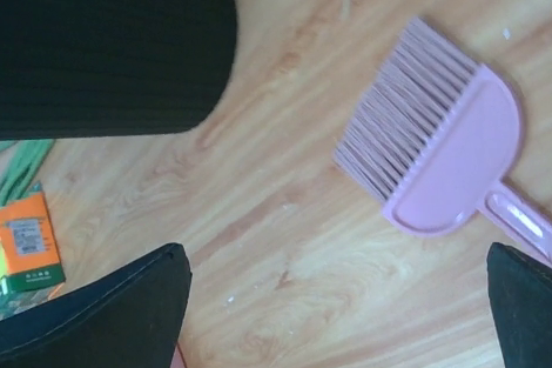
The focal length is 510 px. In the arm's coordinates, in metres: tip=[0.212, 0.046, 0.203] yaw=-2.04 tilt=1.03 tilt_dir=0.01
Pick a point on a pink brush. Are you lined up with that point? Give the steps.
Pink brush: pixel (428, 151)
Going straight down, the gripper lands at: (525, 217)
Offset right in the image ≈ -0.063 m
Offset up in the image ≈ 0.042 m
Image right, in the arm's axes = (cos(yaw), sin(yaw)) = (cos(-2.04), sin(-2.04)) = (-0.452, -0.892)
Image up, in the arm's axes = (-sin(yaw), cos(yaw)) = (0.892, -0.452)
Move = offset right * image right + offset up * image up = -0.063 * (-0.452, -0.892) + 0.042 * (0.892, -0.452) = (0.066, 0.037) m
New position = tip + move = (0.212, 0.046) + (0.066, 0.037) = (0.278, 0.083) m
Distance to move = sqrt(0.066^2 + 0.037^2) = 0.076 m
Lined up (within 0.02 m)? 0.076 >= 0.02, so no
